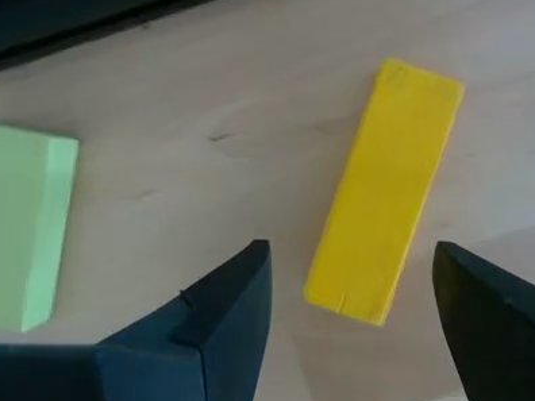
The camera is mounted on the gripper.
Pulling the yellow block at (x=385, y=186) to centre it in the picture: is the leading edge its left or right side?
left

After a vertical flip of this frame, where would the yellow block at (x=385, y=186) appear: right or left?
right

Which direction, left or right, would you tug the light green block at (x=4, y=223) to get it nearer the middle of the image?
right

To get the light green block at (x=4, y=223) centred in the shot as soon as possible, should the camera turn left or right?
left

